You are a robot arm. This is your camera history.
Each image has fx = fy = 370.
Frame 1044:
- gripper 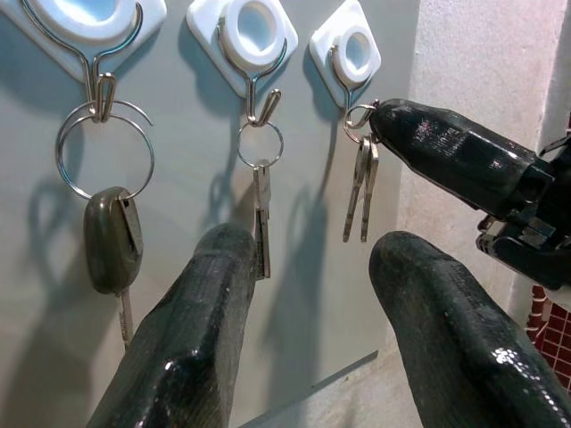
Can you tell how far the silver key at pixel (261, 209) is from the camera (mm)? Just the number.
153

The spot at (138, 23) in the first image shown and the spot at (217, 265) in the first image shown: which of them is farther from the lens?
spot at (138, 23) in the first image shown

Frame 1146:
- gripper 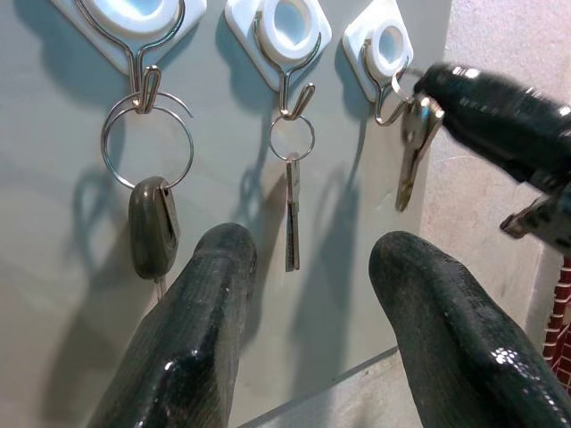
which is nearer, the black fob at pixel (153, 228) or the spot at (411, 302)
spot at (411, 302)

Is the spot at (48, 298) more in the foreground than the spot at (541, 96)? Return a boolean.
True

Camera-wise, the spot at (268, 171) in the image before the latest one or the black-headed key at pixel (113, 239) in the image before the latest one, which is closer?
black-headed key at pixel (113, 239) in the image before the latest one

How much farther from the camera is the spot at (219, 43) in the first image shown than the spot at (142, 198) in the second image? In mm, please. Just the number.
30

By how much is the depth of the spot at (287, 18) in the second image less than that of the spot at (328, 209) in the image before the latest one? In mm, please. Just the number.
54

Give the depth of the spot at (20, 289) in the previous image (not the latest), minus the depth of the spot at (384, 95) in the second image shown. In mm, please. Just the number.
-80

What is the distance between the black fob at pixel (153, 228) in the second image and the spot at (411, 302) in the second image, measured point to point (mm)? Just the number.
78

